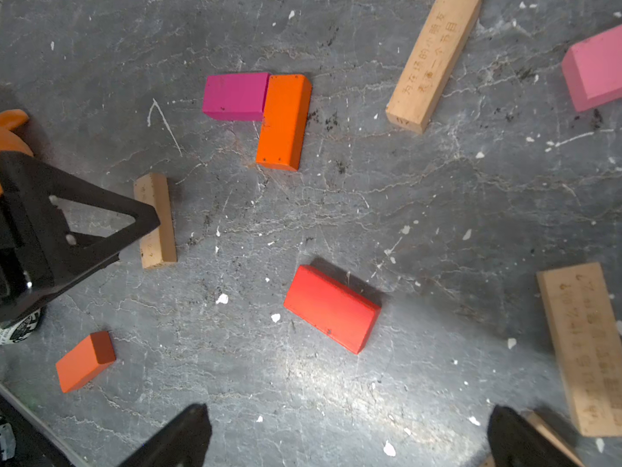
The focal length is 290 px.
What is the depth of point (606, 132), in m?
0.154
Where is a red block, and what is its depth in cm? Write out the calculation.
Position in the image: (332, 307)
Edge pixels: (291, 283), (370, 332)
Apparent size = √((370 − 291)² + (332 − 283)²) = 93 px
True size ≈ 6.1 cm
Depth = focal length × true size ÷ apparent size = 290 × 6.1 ÷ 93 = 19.0 cm
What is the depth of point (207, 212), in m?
0.245
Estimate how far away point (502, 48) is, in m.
0.173
